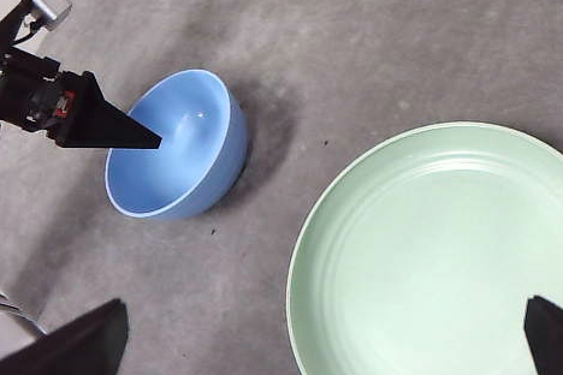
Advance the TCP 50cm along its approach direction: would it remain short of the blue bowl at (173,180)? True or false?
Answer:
false
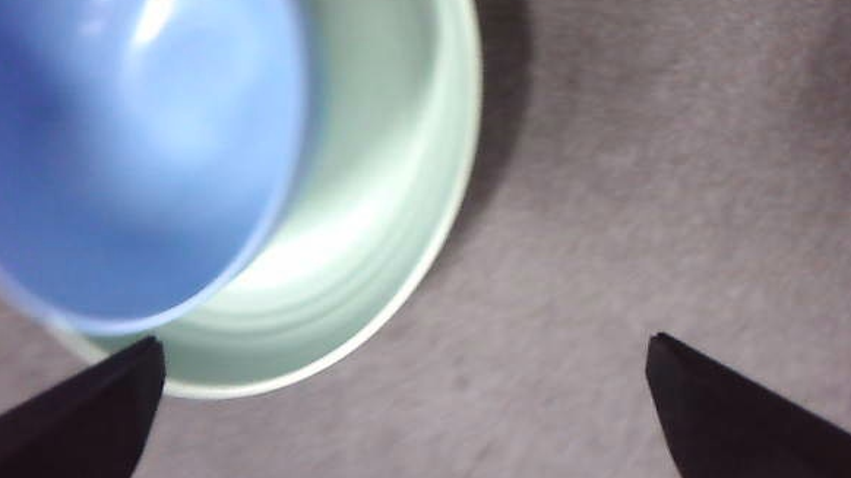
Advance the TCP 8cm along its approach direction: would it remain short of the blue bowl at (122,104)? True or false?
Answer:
true
